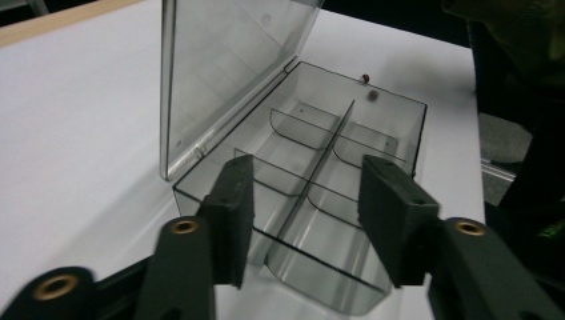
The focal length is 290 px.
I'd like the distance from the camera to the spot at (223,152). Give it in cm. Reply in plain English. The photo places the spot at (223,152) at a depth of 20.0 centimeters.
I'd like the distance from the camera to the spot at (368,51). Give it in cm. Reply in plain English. The photo places the spot at (368,51) at a depth of 41.3 centimeters.
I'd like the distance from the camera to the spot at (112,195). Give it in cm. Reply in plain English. The photo places the spot at (112,195) at a depth of 20.4 centimeters.
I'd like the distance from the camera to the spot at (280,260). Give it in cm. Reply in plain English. The photo places the spot at (280,260) at a depth of 15.6 centimeters.
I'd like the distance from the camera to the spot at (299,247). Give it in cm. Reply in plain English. The photo places the spot at (299,247) at a depth of 19.3 centimeters.
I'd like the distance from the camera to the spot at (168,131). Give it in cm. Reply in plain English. The photo places the spot at (168,131) at a depth of 15.2 centimeters.
